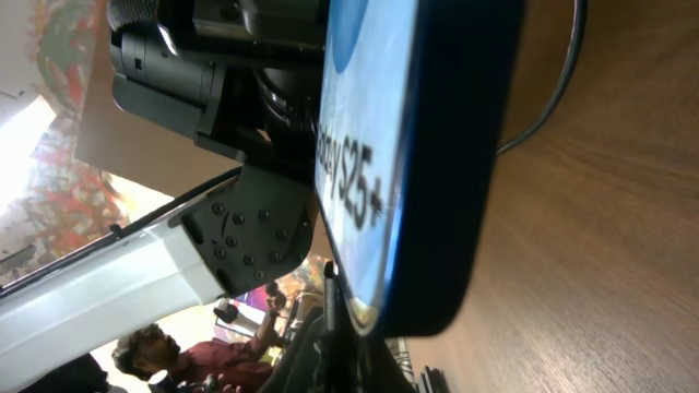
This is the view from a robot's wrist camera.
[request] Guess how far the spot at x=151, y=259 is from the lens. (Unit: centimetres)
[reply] The depth is 19.9 cm.
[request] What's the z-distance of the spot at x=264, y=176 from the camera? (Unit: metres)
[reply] Close to 0.183 m.
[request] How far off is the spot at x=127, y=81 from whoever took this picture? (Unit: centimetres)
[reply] Its depth is about 18.0 cm.
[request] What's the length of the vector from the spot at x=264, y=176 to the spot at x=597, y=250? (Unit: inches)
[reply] Just about 12.3 in.
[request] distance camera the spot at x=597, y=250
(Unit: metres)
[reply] That's 0.322 m.
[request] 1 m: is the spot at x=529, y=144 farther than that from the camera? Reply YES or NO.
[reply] NO
